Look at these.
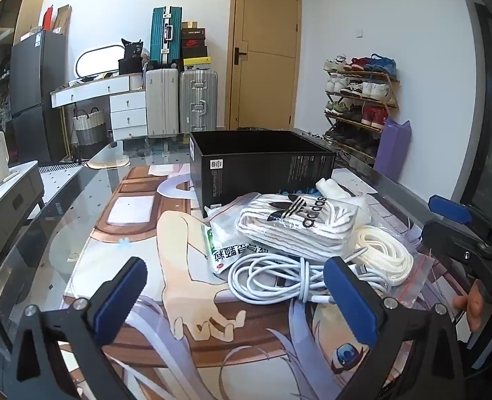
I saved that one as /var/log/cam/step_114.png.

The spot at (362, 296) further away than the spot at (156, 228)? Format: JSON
{"answer": false}
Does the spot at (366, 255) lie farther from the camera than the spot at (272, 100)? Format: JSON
{"answer": false}
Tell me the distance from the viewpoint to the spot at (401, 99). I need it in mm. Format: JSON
{"answer_mm": 1172}
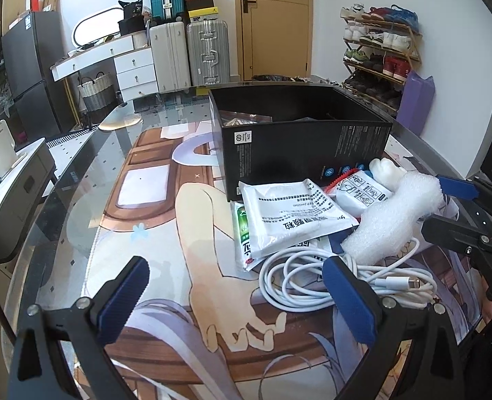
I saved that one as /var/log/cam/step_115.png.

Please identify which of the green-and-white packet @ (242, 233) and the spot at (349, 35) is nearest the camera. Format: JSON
{"answer": "green-and-white packet @ (242, 233)"}
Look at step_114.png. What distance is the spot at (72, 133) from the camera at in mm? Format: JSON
{"answer_mm": 1577}
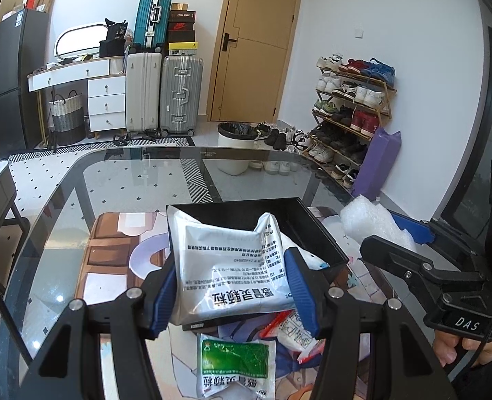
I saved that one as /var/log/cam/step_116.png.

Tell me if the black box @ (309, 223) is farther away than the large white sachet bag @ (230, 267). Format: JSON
{"answer": true}
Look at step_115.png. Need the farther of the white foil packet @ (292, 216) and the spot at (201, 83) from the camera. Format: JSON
{"answer": "spot at (201, 83)"}
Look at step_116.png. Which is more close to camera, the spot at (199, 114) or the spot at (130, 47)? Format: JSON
{"answer": "spot at (130, 47)"}
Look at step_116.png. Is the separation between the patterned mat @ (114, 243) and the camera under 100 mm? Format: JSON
{"answer": false}
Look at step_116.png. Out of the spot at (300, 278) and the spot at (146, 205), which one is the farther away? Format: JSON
{"answer": "spot at (146, 205)"}
